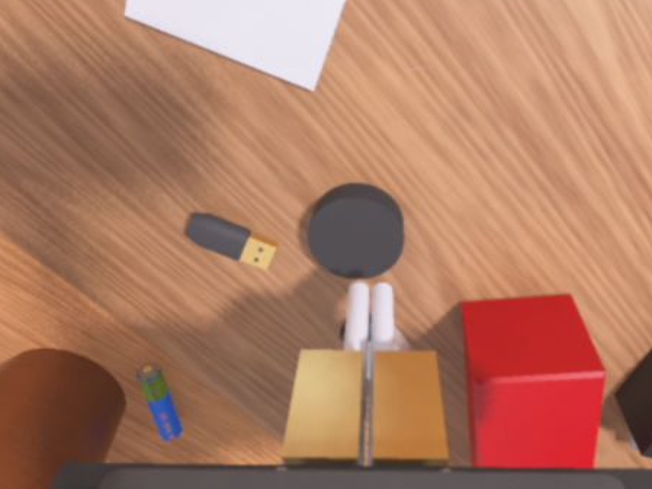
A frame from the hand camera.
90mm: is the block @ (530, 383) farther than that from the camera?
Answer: yep
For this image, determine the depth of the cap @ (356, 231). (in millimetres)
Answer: Looks like 194mm.
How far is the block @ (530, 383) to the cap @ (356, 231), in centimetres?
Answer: Around 8cm.
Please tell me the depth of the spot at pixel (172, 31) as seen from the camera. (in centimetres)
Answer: Close to 17cm.
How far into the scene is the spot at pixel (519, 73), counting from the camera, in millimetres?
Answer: About 167mm from the camera.
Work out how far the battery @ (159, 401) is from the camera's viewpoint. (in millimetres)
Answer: Roughly 263mm.
